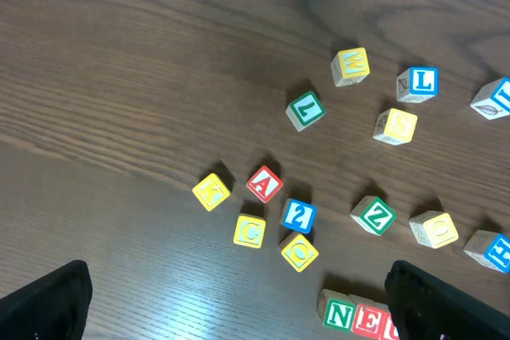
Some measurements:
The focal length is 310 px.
1. How much reach is still needed along the approach axis to get level with the yellow block at (x=299, y=253)?
Something like 0.180m.
2. how far the yellow cube at (x=211, y=192) from gripper fingers
Approximately 0.233m.
3. Which way must you shift to be aligned with the yellow block at (x=299, y=253): left or right?
For the yellow block at (x=299, y=253), it's right.
